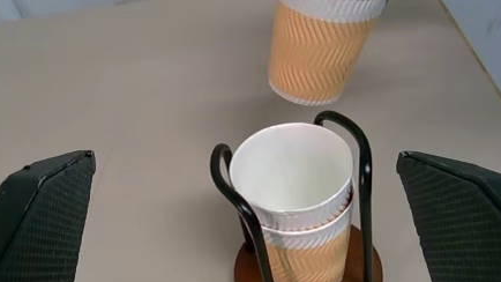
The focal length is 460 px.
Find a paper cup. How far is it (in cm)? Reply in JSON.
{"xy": [326, 20], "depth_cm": 27.1}
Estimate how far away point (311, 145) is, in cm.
28.4
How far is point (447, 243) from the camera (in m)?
0.084
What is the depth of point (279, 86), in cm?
32.2
